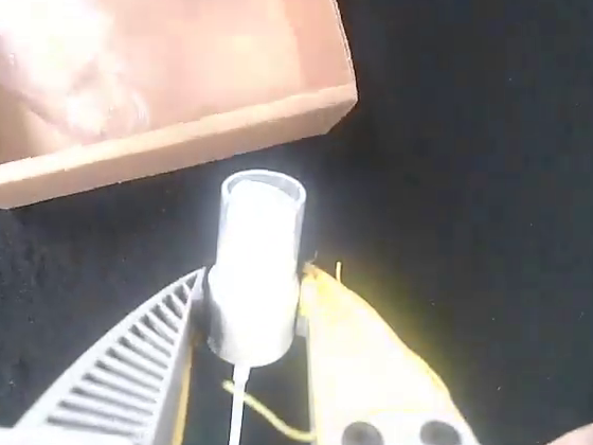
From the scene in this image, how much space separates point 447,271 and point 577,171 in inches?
3.65

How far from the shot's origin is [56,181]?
0.19m

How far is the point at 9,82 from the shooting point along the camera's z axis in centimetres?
22.3

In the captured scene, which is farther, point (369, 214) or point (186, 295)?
point (369, 214)

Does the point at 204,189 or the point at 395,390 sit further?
the point at 204,189

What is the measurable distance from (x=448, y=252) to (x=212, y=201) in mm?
122

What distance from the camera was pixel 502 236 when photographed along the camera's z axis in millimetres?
256

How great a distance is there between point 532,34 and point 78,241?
0.858 feet

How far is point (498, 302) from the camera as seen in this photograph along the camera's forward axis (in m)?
0.25

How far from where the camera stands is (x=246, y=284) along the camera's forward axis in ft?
0.37

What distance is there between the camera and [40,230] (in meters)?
0.22

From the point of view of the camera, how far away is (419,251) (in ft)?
0.81

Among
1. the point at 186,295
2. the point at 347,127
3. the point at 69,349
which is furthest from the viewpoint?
the point at 347,127

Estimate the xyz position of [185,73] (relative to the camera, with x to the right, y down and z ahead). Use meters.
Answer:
(-0.055, -0.075, 0.238)

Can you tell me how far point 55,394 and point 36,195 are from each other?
0.15 meters

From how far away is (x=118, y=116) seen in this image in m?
0.23

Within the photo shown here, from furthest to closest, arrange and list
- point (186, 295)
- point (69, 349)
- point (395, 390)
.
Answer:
point (69, 349) > point (186, 295) > point (395, 390)

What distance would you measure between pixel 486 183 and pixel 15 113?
9.33 inches

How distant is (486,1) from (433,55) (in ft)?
0.15

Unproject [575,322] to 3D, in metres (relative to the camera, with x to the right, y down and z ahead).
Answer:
(0.143, 0.051, 0.257)

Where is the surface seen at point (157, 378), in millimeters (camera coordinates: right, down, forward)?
(-26, 29, 90)

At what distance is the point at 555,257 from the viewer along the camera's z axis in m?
0.26
